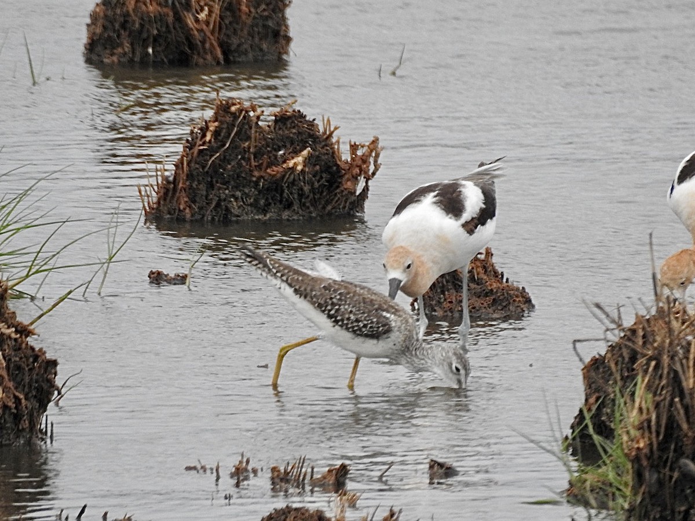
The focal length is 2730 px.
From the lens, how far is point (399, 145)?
28266 millimetres

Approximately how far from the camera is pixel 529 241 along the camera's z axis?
2219 cm

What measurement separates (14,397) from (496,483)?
2.30 meters

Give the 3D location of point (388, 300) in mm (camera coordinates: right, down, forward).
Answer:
(252, 241, 16641)

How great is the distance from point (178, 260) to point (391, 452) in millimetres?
7414

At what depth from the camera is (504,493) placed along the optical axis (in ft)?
40.7

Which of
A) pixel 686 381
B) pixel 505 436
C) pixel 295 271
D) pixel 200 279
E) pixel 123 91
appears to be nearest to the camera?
pixel 686 381

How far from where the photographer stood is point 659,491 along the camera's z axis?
1089 cm

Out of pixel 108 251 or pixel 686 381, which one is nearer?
pixel 686 381

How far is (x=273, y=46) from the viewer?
121 ft

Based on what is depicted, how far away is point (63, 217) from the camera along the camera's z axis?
22562mm

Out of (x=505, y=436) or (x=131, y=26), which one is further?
(x=131, y=26)

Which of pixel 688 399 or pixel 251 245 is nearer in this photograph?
pixel 688 399

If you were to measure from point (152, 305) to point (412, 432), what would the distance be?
4575 millimetres

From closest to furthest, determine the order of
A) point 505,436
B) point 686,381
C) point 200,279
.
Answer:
point 686,381 → point 505,436 → point 200,279

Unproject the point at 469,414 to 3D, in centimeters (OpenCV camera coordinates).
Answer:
(67, 85, 1504)

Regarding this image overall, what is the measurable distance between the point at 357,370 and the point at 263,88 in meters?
16.7

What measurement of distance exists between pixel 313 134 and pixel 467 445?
982 centimetres

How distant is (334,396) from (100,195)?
29.1ft

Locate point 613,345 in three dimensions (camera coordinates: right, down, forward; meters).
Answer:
(1.27, 0.40, 13.02)

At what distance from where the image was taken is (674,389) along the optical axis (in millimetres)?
10891

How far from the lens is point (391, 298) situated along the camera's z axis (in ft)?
56.3

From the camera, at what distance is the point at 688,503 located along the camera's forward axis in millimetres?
10914
